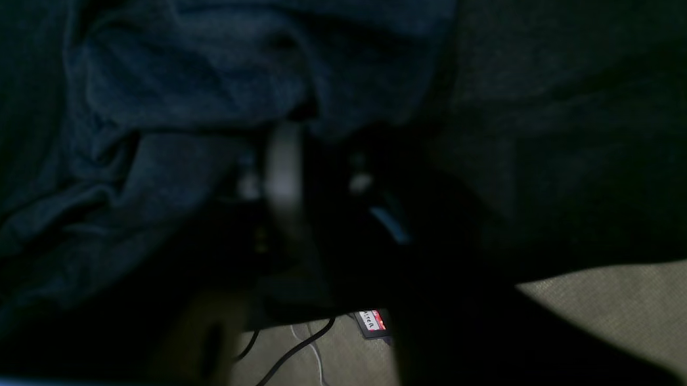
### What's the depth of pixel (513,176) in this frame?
4.3 inches

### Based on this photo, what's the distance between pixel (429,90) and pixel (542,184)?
1.7 inches

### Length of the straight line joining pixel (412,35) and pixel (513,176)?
2.0 inches

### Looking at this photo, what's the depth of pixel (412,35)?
3.9 inches

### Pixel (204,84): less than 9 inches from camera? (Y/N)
Y

